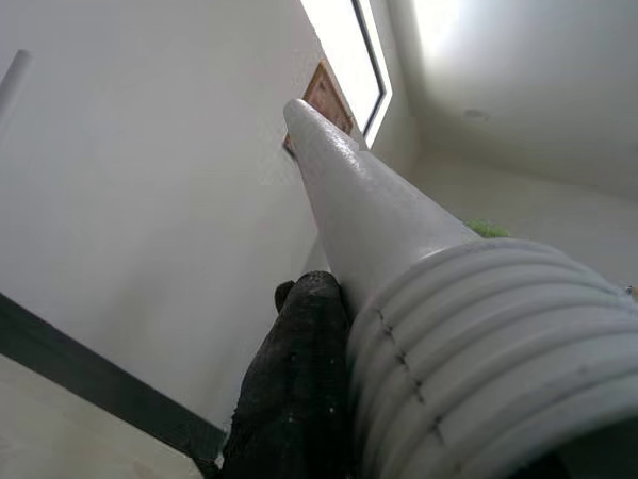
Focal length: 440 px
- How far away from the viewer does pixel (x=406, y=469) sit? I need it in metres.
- From the viewpoint of this photo, pixel (x=406, y=469) is 0.065 metres away.
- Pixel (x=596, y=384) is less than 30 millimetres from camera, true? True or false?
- false
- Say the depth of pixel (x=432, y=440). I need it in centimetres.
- The depth of pixel (x=432, y=440) is 6.5 centimetres.
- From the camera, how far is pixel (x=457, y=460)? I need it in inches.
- In this image, the depth of pixel (x=457, y=460) is roughly 2.5 inches.
